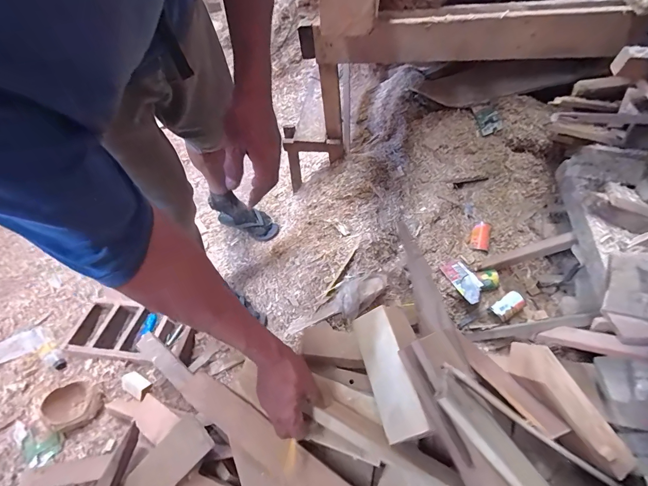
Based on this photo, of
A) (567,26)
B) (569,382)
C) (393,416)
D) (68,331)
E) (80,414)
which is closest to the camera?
(393,416)

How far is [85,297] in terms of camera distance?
3.730 feet

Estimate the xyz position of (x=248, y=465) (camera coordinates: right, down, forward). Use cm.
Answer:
(-13.6, 40.0, 57.4)

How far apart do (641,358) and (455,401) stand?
1.090 feet

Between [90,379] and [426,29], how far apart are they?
1.280m

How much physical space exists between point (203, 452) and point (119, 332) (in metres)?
0.608

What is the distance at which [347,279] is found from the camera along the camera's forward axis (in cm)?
86.4

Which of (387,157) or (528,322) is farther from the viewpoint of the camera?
(387,157)

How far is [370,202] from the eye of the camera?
1.023 m

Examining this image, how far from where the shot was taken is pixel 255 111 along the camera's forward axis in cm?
43.8

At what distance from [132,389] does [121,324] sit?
9.49 inches

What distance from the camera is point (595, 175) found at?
0.724 meters

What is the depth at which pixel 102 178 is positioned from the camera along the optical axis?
275 millimetres

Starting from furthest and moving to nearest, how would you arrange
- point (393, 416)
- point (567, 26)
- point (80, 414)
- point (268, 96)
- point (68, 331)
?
point (68, 331) → point (80, 414) → point (567, 26) → point (393, 416) → point (268, 96)

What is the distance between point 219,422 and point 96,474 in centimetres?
43.4

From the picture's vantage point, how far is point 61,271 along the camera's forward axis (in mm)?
1179

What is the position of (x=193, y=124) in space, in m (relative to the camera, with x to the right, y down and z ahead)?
(-0.292, -0.264, 0.741)

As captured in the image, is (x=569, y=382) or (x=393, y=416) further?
(x=569, y=382)

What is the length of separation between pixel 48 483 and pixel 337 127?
1.162 meters

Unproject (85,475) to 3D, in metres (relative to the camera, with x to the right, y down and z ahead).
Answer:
(-0.550, 0.538, 0.734)

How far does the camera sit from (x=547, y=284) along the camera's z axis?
0.947m

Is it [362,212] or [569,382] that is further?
[362,212]

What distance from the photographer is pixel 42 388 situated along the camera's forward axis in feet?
3.068
